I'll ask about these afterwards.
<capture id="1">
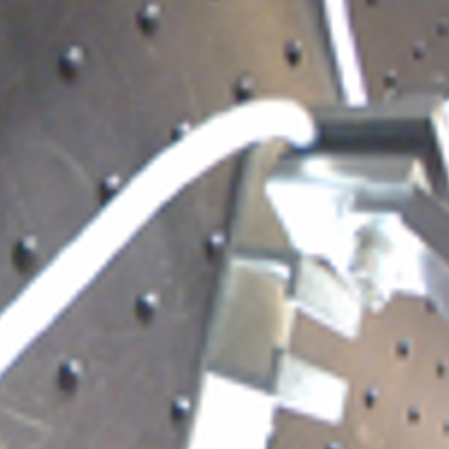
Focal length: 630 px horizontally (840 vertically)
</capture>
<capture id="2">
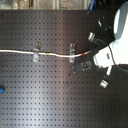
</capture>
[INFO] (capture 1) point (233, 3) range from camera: 18.7 cm.
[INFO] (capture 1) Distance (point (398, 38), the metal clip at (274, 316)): 11.1 cm.
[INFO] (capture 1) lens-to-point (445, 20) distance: 27.8 cm.
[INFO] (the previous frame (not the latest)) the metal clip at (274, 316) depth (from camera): 19.4 cm.
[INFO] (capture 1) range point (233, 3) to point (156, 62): 3.3 cm.
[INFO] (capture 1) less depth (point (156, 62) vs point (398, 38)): Point (156, 62).
